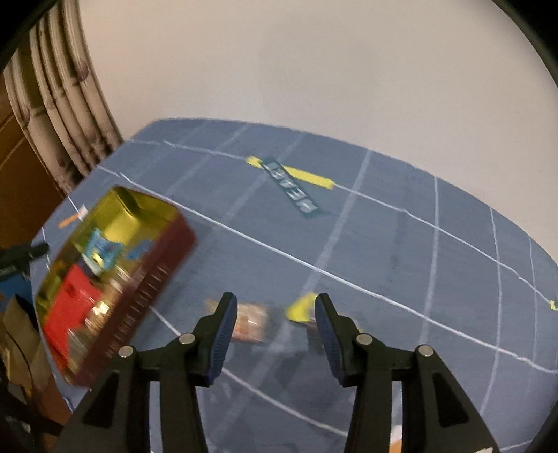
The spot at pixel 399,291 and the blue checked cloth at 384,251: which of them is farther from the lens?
The blue checked cloth at 384,251
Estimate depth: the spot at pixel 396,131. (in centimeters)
27.1 centimeters
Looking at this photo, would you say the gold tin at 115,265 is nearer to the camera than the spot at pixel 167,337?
No
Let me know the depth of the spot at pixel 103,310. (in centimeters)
16.2 centimeters
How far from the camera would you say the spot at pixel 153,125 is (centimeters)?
51.6 centimeters
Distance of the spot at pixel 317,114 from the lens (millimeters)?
327 millimeters
